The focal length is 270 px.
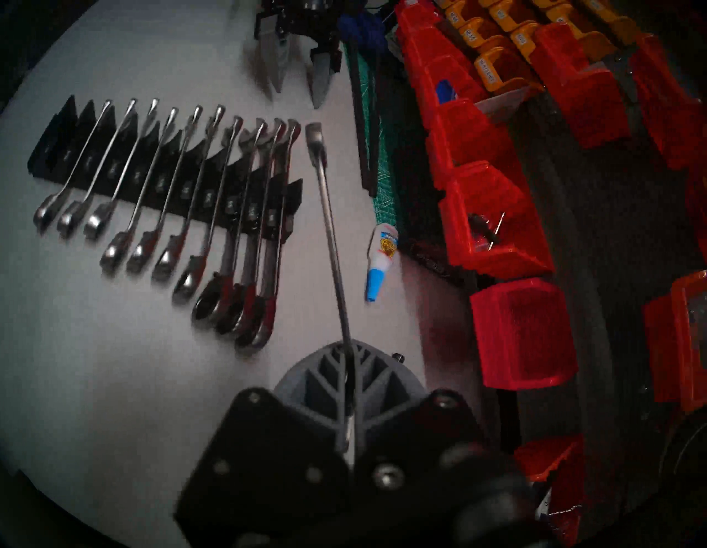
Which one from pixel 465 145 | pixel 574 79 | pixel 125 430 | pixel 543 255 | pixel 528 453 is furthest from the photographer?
pixel 465 145

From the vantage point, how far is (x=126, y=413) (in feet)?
0.497

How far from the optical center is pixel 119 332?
0.164 meters

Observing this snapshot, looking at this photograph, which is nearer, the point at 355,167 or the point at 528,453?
the point at 528,453

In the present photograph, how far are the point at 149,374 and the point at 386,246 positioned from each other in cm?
27.0

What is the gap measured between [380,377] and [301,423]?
0.105 feet

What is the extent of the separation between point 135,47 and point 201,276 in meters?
0.272

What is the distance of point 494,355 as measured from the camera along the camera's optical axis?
0.834 ft

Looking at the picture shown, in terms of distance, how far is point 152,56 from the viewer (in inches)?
8.87

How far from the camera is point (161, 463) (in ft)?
0.504

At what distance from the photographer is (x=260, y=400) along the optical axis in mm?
72

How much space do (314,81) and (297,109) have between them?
0.063m

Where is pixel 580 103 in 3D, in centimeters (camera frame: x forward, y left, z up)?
(24.4, -26.5, 19.3)

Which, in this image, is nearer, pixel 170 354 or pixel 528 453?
pixel 170 354

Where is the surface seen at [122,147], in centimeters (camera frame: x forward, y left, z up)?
(16.8, 16.7, 9.1)

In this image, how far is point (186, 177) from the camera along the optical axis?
19.9 centimetres

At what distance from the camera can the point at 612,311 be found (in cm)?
28.9

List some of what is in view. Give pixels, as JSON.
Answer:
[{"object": "slim plain silver combination wrench", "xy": [329, 214]}]
